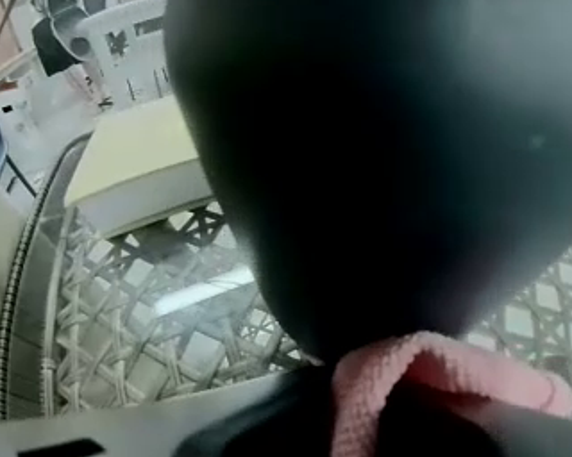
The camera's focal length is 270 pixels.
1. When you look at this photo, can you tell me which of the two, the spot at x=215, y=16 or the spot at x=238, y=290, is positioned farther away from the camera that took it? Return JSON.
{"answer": "spot at x=238, y=290"}
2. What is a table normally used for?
A table is normally used for putting things on, such as meals, drinks or work.
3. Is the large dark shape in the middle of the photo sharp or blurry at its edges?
The large dark shape has blurry, out-of-focus edges.
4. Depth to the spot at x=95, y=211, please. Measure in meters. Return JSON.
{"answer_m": 0.202}
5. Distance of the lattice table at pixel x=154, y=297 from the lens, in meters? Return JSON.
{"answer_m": 0.196}
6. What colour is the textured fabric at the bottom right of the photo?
The textured fabric is pink.
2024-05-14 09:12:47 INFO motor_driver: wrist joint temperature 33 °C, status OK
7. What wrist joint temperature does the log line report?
33 °C
